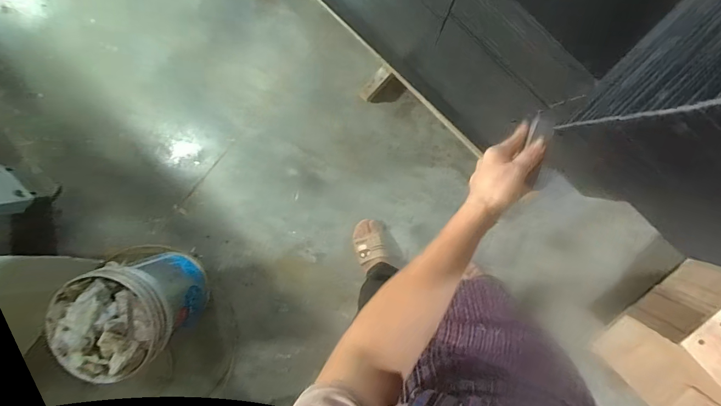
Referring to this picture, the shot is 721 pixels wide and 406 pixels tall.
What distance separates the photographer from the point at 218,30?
1474 millimetres

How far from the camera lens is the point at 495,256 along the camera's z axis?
4.589 ft

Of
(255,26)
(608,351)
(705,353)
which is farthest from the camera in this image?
(255,26)

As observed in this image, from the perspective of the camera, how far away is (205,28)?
57.96 inches

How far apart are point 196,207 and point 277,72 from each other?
621 millimetres

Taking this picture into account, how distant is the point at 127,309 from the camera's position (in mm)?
1195

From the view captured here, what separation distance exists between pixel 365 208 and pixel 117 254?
3.741ft

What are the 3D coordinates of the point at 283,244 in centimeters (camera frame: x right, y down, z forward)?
(-29.4, 15.8, 149.6)

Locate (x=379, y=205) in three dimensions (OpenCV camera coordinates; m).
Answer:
(0.071, 0.009, 1.435)

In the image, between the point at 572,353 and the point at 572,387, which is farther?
the point at 572,353

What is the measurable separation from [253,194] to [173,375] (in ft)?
2.689

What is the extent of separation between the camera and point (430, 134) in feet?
4.515

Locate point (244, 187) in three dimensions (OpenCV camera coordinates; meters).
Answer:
(-0.448, -0.058, 1.512)

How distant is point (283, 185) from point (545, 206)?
0.937 metres

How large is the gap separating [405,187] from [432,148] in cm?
16.9

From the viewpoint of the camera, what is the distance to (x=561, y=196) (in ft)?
4.389

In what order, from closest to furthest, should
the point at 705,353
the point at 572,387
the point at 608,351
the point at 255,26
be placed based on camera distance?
the point at 572,387 < the point at 705,353 < the point at 608,351 < the point at 255,26

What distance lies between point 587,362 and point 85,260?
6.723 ft

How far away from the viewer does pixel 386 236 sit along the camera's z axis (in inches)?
55.05

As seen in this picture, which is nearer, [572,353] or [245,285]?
[572,353]

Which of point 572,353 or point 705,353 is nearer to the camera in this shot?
point 705,353

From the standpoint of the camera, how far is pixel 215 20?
147.5 cm

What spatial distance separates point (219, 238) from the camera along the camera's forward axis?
1.549 m
